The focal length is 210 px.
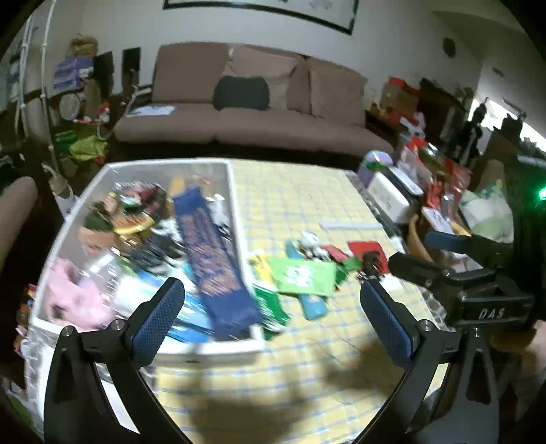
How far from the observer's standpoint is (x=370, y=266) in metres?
0.40

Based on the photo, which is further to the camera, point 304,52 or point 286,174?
point 304,52

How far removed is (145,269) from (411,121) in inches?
98.66

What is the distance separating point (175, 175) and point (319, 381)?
0.49 m

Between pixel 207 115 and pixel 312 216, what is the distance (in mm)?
969

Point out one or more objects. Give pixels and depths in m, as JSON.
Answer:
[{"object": "light blue tube", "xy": [313, 306], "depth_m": 0.317}, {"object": "red card", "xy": [358, 247], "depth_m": 0.468}, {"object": "brown sofa", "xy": [253, 113], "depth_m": 1.221}, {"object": "green packet", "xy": [302, 276], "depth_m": 0.355}, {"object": "white bin", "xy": [235, 209], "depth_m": 0.341}, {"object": "long blue patterned pouch", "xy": [214, 253], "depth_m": 0.261}]

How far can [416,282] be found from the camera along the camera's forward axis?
107mm

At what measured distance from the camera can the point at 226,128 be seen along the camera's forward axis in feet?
3.42

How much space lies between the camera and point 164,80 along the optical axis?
120.5 cm

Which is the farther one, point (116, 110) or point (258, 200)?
point (116, 110)

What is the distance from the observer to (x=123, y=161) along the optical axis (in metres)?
1.04

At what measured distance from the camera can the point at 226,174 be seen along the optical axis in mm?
457

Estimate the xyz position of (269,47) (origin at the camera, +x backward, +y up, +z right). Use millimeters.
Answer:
(-1290, 1407, -17)

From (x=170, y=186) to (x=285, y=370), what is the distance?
44.4 cm

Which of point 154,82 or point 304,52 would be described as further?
point 304,52

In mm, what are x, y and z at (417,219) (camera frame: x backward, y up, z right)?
(-502, 1, 421)

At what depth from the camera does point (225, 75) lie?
1.21m

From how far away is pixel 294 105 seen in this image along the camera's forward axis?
1475 millimetres
